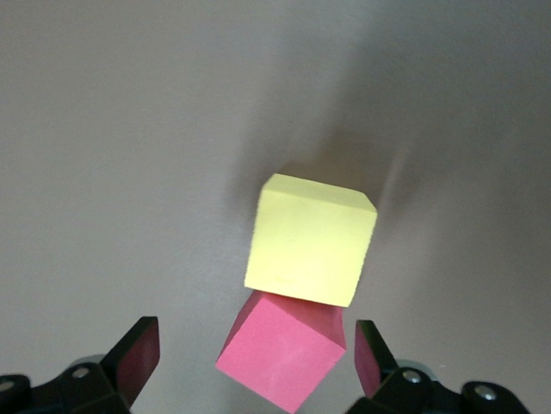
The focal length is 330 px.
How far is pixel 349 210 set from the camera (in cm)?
17.7

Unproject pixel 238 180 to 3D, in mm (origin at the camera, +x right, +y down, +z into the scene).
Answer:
(-28, -22, 241)

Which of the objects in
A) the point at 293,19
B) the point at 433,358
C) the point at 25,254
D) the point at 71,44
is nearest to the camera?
the point at 293,19

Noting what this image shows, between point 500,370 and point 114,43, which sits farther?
point 500,370

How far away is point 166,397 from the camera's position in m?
0.295

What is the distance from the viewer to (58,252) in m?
0.273

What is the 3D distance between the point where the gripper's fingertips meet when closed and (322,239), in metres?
0.061

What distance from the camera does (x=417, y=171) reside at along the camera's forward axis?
0.736ft

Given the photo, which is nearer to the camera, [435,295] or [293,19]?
[293,19]

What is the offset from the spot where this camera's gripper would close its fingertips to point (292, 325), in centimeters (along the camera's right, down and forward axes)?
(1.9, 0.5, 3.2)

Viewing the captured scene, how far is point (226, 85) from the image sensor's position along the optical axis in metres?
0.226

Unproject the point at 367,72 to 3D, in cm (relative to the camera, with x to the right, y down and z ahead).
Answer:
(5.7, -8.9, 21.4)

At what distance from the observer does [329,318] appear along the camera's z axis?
20.8 centimetres

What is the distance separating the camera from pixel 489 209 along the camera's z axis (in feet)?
0.736

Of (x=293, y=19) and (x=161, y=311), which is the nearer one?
(x=293, y=19)

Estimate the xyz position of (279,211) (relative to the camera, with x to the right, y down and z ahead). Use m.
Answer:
(0.001, 0.001, 0.182)

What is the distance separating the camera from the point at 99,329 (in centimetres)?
28.6

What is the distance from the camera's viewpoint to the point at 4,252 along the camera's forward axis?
0.917 ft

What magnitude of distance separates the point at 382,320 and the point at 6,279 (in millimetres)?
317

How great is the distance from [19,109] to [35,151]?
3.2 centimetres

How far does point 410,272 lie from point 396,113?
0.368ft

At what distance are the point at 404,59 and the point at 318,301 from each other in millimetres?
159

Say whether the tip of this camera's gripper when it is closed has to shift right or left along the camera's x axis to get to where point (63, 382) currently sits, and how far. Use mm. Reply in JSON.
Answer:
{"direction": "left", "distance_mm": 55}

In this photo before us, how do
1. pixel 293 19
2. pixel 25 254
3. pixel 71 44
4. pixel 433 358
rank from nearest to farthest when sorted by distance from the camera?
pixel 293 19, pixel 71 44, pixel 433 358, pixel 25 254

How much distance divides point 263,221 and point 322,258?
0.127 feet

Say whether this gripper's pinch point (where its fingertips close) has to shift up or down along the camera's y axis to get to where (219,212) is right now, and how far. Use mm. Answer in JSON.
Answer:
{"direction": "up", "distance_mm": 61}

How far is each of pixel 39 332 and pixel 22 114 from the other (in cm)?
18.8
